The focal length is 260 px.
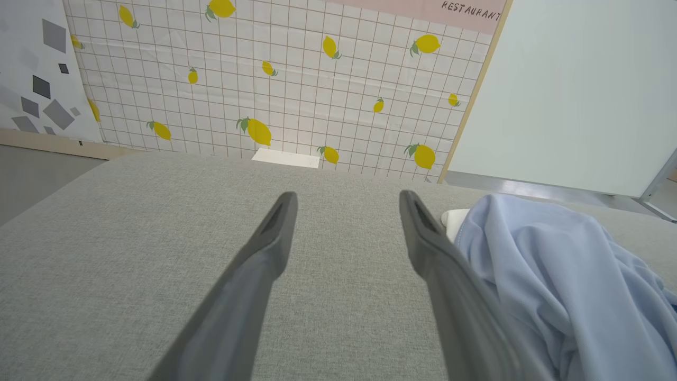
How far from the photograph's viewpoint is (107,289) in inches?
7.58

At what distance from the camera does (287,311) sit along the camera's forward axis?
197 mm

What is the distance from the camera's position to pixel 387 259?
256mm

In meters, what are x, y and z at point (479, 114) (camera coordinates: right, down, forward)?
(0.581, -0.269, 1.038)

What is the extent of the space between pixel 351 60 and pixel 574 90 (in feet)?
3.014

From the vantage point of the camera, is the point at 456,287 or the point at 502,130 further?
the point at 502,130

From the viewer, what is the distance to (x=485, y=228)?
252 mm

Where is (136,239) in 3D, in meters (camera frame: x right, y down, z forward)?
(-0.190, 0.056, 0.239)

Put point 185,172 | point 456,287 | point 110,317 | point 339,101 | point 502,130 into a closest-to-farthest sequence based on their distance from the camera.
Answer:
point 456,287 < point 110,317 < point 185,172 < point 339,101 < point 502,130

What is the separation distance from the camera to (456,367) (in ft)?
0.188

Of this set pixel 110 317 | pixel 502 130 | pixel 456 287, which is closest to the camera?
pixel 456 287

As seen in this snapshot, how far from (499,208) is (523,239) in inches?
1.75

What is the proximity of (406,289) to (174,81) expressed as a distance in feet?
3.014

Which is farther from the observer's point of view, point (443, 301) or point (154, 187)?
point (154, 187)

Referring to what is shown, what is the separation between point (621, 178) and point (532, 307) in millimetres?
1598

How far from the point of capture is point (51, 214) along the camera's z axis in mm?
262

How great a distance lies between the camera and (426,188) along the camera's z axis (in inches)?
16.43

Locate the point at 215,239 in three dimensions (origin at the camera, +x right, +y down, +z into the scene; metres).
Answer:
(-0.119, 0.058, 0.250)

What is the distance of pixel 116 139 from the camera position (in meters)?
0.917

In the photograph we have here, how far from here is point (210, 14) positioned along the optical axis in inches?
28.15

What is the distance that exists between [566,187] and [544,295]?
1421 mm

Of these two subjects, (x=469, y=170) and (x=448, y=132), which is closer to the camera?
(x=448, y=132)

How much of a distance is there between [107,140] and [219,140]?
1.390ft
